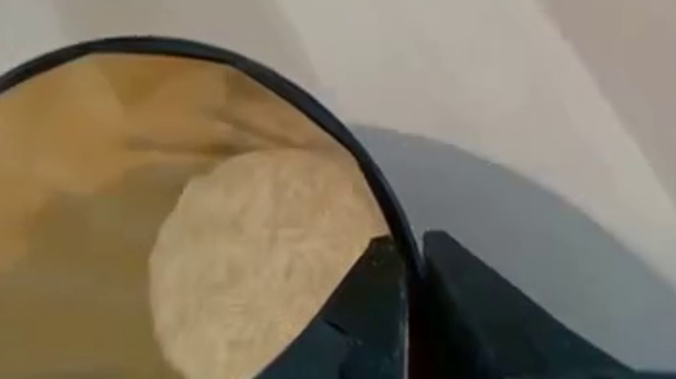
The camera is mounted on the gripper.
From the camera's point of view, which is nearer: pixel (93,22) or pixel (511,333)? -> Pixel (511,333).
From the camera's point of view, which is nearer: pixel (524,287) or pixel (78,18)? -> Pixel (524,287).
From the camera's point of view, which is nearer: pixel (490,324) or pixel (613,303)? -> Pixel (490,324).
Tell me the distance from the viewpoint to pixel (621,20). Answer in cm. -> Close to 24.2 centimeters.
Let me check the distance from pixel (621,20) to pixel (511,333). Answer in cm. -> roughly 21.1 centimeters
